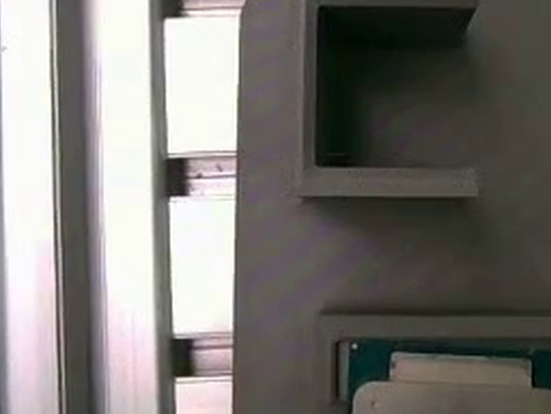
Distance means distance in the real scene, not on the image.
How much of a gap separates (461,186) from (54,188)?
9.7cm

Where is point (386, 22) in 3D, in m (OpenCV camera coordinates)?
(0.021, -0.035, 0.159)

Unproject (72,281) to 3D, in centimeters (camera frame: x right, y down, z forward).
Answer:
(-4.4, 1.6, 19.9)

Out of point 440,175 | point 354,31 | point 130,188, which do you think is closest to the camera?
point 440,175

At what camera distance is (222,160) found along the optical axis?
19.6 centimetres

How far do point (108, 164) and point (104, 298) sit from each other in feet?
0.097

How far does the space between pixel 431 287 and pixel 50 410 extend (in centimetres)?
8.8

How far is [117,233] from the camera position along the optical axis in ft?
0.647

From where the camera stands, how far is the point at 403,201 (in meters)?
0.184

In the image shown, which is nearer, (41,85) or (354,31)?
(354,31)

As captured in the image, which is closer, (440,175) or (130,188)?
(440,175)

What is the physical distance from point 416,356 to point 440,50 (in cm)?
6.6

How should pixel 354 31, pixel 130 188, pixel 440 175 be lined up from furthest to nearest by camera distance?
pixel 130 188, pixel 354 31, pixel 440 175

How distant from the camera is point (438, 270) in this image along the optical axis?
183 mm

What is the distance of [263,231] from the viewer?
0.188 metres

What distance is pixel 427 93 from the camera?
0.183 m

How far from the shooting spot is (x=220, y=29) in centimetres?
19.4

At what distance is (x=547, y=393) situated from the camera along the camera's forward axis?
0.165 m

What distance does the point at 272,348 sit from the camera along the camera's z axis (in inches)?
7.36

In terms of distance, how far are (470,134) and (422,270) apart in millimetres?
31

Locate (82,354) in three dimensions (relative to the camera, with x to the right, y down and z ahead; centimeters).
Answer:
(-4.2, 3.2, 19.9)
